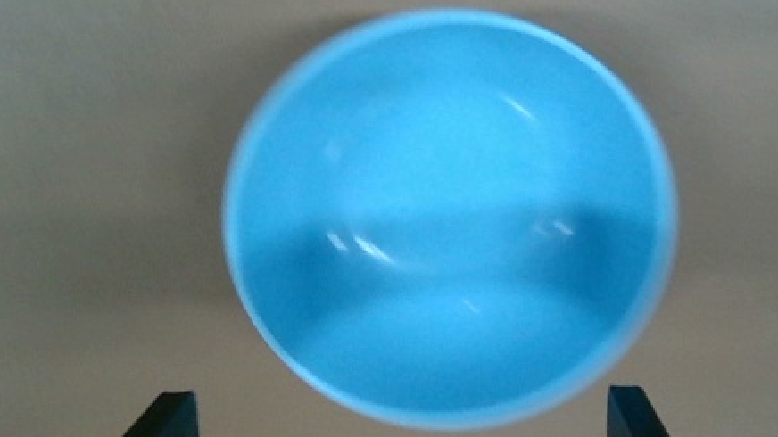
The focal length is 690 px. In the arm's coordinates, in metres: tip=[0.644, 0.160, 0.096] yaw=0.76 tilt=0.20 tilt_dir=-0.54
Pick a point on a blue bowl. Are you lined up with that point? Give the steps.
Blue bowl: pixel (450, 218)
Going straight down, the gripper lands at: (407, 230)
Error right in the image ≈ 0.017 m
Error up in the image ≈ 0.003 m
Image right, in the arm's axes = (cos(yaw), sin(yaw)) = (cos(0.76), sin(0.76)) = (0.725, 0.689)
Image up, in the arm's axes = (-sin(yaw), cos(yaw)) = (-0.689, 0.725)
Move = error right · image right + error up · image up = 0.017 · (0.725, 0.689) + 0.003 · (-0.689, 0.725) = (0.010, 0.014) m
New position = tip + move = (0.644, 0.160) + (0.010, 0.014) = (0.654, 0.174) m
Length of the move = √(0.010² + 0.014²) = 0.017 m
Lined up (within 0.02 m)? 0.017 < 0.02, so yes
